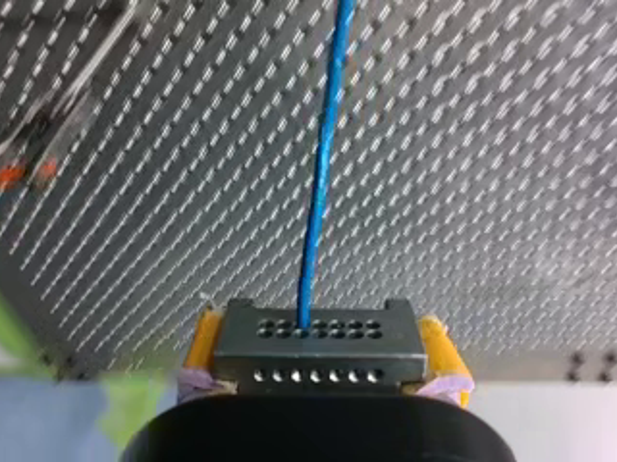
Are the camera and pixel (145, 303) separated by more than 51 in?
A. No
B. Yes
A
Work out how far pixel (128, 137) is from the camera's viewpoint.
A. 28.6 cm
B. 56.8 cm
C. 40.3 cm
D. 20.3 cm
C
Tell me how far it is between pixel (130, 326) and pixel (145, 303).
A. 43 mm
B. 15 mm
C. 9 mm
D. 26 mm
A
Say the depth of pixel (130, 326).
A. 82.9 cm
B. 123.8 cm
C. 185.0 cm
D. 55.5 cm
D
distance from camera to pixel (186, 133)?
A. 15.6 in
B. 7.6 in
A
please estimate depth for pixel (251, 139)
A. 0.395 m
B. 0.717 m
A
